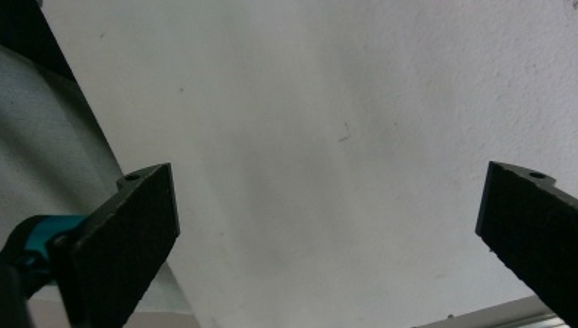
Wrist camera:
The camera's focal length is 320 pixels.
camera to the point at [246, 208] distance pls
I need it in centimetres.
The depth is 14.5 centimetres.
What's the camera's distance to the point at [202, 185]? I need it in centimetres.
That's 14.3 centimetres.
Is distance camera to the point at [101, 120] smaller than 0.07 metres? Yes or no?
No.
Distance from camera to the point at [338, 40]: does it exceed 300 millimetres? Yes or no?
No.
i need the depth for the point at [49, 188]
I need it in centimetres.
Estimated at 20.9 centimetres.
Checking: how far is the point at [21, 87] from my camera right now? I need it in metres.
Depth: 0.202 metres.
